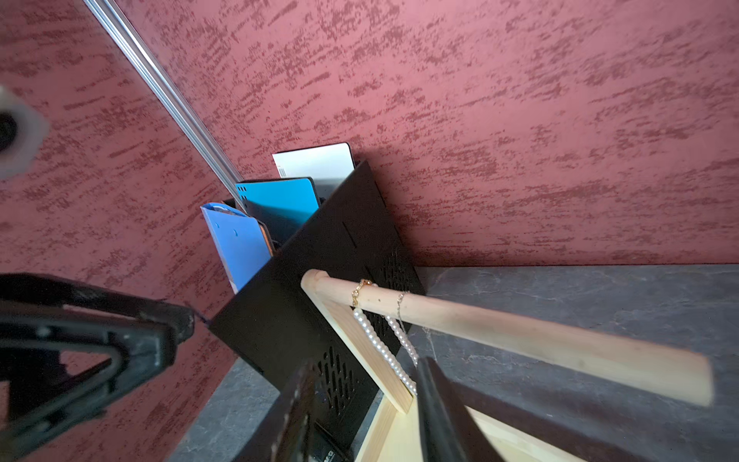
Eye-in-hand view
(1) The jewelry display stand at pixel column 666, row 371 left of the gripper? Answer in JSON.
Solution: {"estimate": false}
